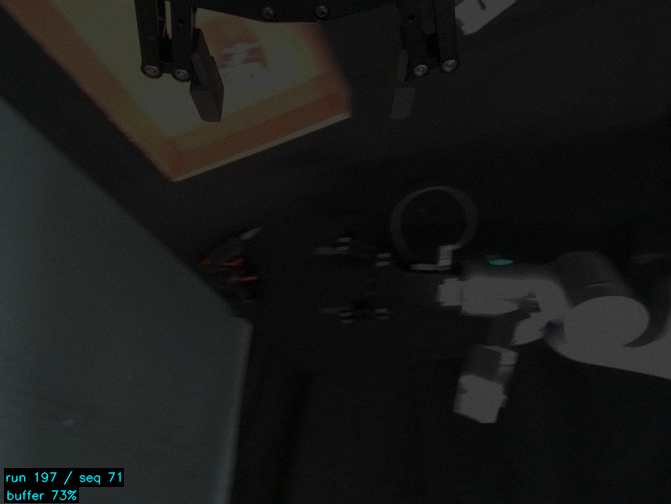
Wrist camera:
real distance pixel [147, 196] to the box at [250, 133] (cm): 18
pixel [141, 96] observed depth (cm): 40
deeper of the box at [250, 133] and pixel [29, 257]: pixel [29, 257]
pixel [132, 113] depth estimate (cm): 40
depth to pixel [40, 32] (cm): 33
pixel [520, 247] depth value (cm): 53
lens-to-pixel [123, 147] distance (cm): 45
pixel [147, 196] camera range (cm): 51
